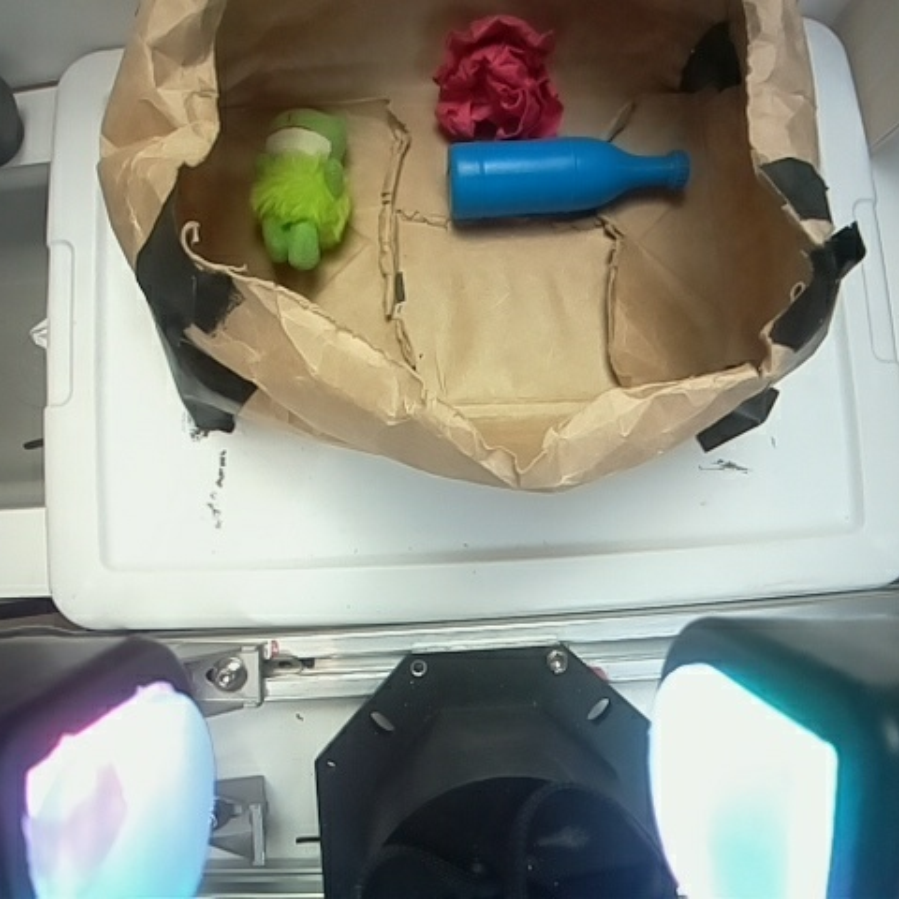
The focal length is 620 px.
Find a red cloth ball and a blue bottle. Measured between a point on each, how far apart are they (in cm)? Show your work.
Red cloth ball: at (497, 77), depth ≈ 26.8 cm
Blue bottle: at (559, 176), depth ≈ 27.1 cm
Offset across the image ≈ 5.2 cm
Depth offset = 27.1 - 26.8 = 0.3 cm
Total distance = √(offset across the image² + depth offset²) = √(5.2² + 0.3²) = 5.2 cm
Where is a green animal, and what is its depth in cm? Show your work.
Pixel: (302, 186)
Edges: (251, 190), (345, 190)
Size in pixels = 345 - 251 = 94 px
Actual size ≈ 4.2 cm
Distance = focal length · actual size / size in pixels = 620 · 4.2 / 94 = 27.7 cm
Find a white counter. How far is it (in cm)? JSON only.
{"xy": [474, 545], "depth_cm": 28.6}
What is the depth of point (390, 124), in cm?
30.6
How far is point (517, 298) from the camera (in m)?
0.291
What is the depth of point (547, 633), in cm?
28.5
